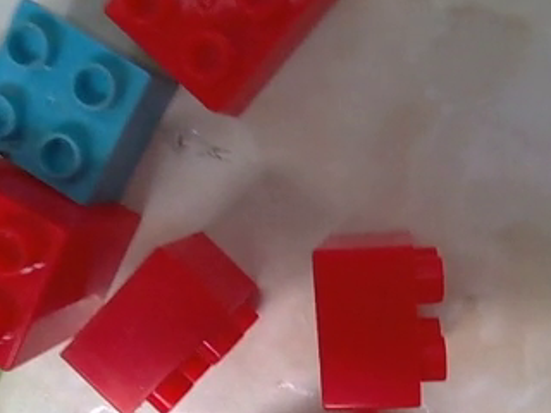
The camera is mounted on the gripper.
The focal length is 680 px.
Prompt: Is it pixel (357, 377) or pixel (178, 123) that's farther from the camera?
Response: Pixel (178, 123).

Prompt: Would you say pixel (527, 14) sits under 7.4 inches away from the camera? Answer yes or no.
Response: Yes.

Prompt: Give me the depth of pixel (231, 107). In inches, please.
Response: Roughly 5.8 inches.

Prompt: Range to pixel (200, 183)? In inches, please.
Response: Roughly 6.4 inches.

Prompt: How far is pixel (381, 36) from me, looking through this camera? In inches, please.
Response: Roughly 6.0 inches.

Prompt: In the actual world, pixel (381, 36) is how far from pixel (200, 183)? In inches, please.
Response: Roughly 2.1 inches.

